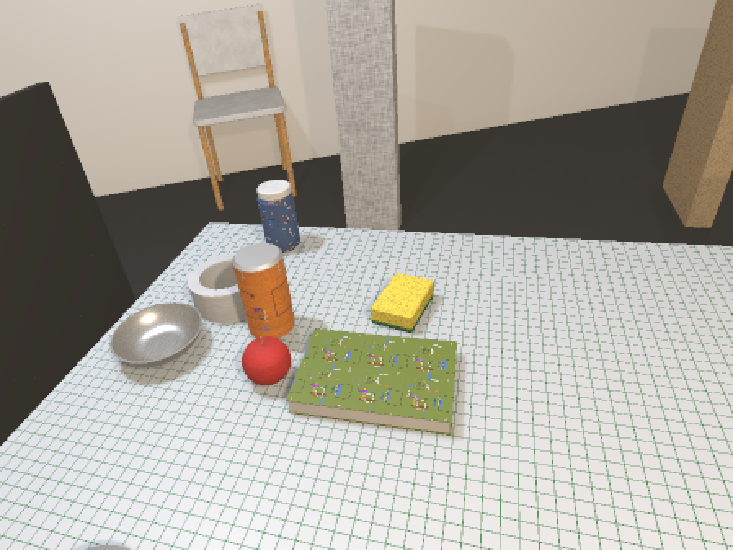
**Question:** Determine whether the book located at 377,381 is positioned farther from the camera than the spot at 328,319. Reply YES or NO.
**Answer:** NO

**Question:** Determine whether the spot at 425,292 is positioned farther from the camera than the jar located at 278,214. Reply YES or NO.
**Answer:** NO

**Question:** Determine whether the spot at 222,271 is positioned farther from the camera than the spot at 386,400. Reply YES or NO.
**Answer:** YES

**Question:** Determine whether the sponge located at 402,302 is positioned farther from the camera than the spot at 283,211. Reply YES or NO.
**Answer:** NO

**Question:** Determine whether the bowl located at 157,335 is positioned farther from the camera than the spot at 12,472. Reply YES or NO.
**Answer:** YES

